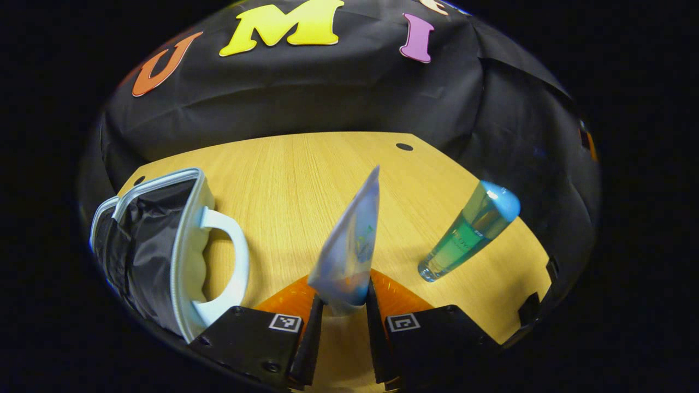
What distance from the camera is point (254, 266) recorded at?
156 mm

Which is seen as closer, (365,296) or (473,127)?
(365,296)

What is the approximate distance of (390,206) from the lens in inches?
9.90

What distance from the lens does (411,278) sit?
16.1 centimetres

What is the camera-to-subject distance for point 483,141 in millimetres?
502

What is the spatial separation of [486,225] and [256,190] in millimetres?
298

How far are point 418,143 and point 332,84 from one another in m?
0.34

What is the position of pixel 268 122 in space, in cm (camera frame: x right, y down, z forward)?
(-23.3, -25.1, 41.9)

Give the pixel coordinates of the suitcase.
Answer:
(158, 246)

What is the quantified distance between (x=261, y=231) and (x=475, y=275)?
11.20 inches

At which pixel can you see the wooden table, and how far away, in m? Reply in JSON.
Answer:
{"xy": [284, 174], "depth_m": 0.296}

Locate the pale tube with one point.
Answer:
(349,248)

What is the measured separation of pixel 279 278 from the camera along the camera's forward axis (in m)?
0.15

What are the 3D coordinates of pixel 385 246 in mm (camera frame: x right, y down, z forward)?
(44, 64, 193)

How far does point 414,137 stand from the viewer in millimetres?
557

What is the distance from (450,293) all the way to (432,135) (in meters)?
0.66

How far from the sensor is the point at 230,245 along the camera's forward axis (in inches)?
6.68

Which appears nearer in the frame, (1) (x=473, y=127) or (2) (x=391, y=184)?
(2) (x=391, y=184)

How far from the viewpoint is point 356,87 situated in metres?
0.41

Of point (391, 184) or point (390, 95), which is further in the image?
point (390, 95)
